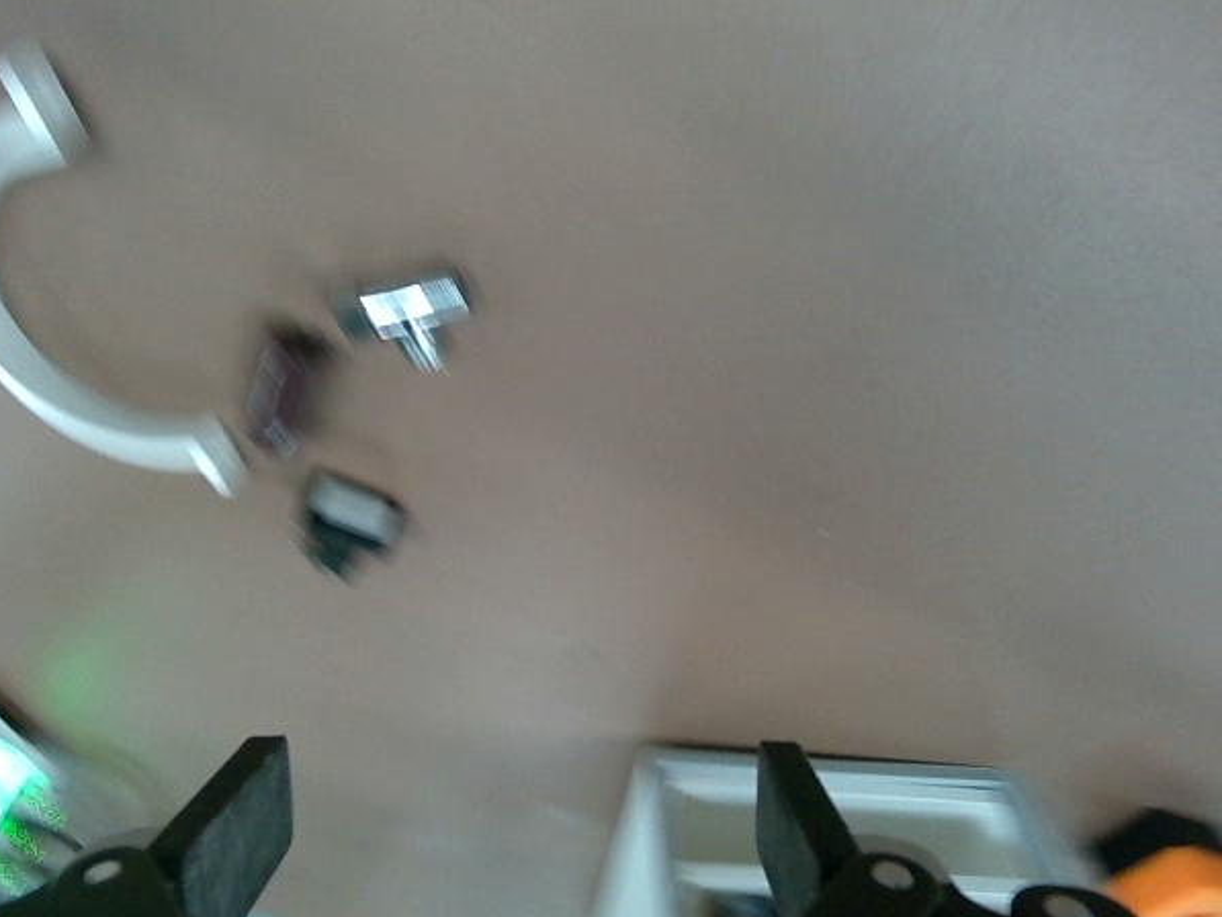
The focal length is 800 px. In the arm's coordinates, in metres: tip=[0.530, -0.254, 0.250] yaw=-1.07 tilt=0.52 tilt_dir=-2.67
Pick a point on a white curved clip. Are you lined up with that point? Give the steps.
White curved clip: at (23, 138)
Going straight down, the gripper lands at: (554, 303)
Offset right in the picture ≈ -0.215 m
Offset up in the picture ≈ 0.080 m
Picture right, in the arm's axes = (cos(yaw), sin(yaw)) = (cos(-1.07), sin(-1.07)) = (0.480, -0.877)
Picture up, in the arm's axes = (-sin(yaw), cos(yaw)) = (0.877, 0.480)
Move = offset right × picture right + offset up × picture up = -0.215 × (0.480, -0.877) + 0.080 × (0.877, 0.480) = (-0.033, 0.227) m
New position = tip + move = (0.530, -0.254) + (-0.033, 0.227) = (0.497, -0.027) m
Distance to move = √((-0.033)² + 0.227²) = 0.229 m
Lined up (within 0.02 m)? 0.229 ≥ 0.02, so no
